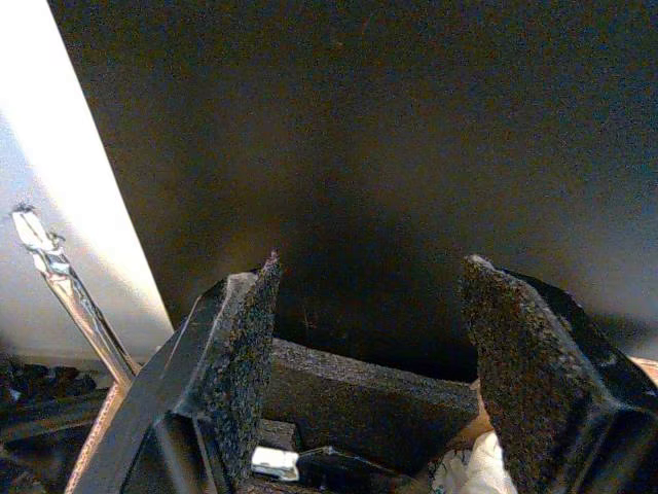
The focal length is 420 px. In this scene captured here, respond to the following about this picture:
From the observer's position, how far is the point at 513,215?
0.244 metres

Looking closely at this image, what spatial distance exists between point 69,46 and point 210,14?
2.73 inches

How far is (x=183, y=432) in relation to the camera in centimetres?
6.2

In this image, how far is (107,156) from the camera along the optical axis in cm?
23.0

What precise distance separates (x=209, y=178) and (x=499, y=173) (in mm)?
161

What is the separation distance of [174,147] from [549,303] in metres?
0.201

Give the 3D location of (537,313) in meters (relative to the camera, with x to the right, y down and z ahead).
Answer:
(0.038, 0.013, 0.076)

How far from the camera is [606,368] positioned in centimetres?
6.5

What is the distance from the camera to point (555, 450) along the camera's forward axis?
0.226 ft

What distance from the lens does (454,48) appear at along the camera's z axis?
0.176 m

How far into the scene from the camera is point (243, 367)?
0.254 feet

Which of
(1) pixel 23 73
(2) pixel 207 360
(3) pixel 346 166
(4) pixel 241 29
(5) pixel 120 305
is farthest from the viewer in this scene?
(5) pixel 120 305

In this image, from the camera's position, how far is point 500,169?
0.220 m

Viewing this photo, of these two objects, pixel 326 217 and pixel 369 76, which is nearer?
pixel 369 76

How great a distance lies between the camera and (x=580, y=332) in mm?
71

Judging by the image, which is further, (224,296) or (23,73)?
(23,73)

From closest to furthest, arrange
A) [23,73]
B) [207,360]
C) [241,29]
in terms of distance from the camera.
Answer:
[207,360] → [241,29] → [23,73]

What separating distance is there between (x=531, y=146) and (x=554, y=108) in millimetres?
21

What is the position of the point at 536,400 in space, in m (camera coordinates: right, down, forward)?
(0.037, 0.029, 0.073)

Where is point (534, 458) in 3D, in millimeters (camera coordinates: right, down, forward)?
(37, 40, 75)

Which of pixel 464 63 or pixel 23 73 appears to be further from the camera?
pixel 23 73

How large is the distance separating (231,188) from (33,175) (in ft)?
0.992

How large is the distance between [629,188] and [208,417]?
0.251 metres
